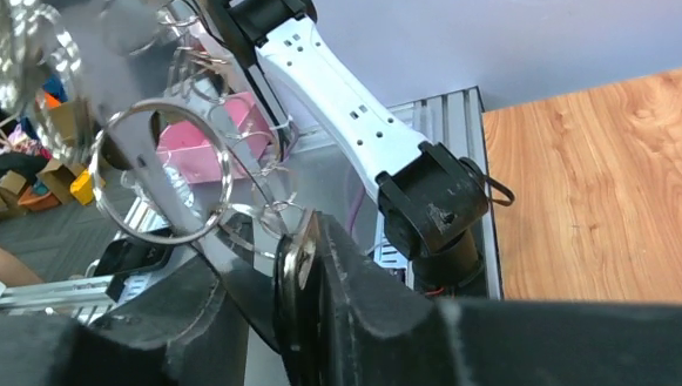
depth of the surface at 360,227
About 625mm
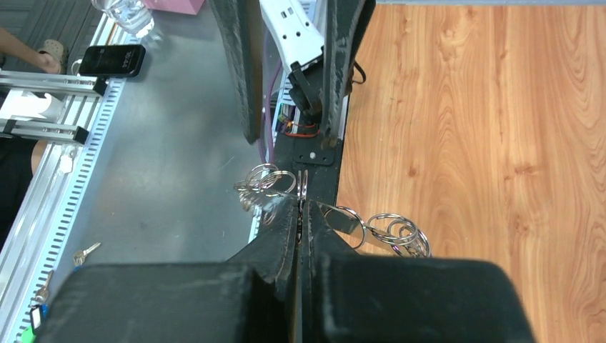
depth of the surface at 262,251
About 84mm
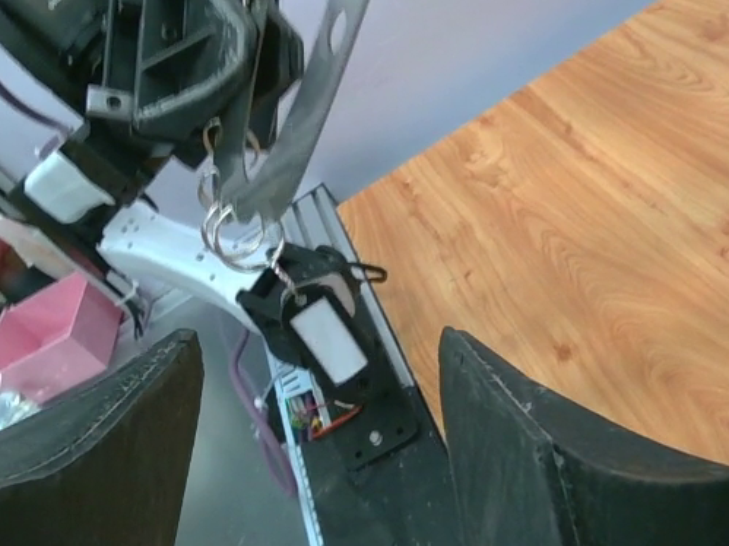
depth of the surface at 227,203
About 210mm
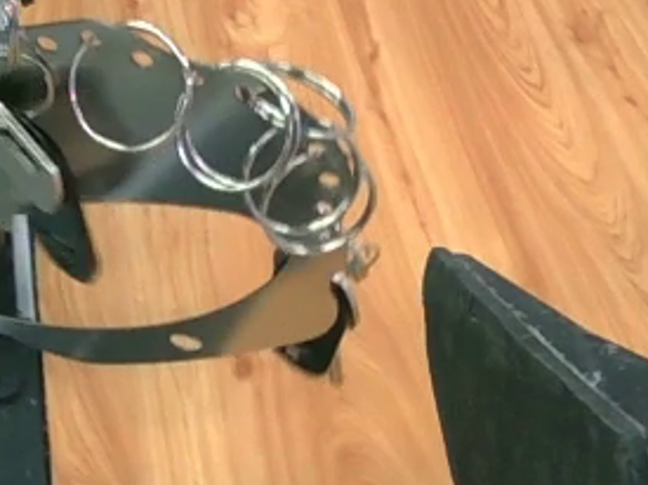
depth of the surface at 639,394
About 94mm
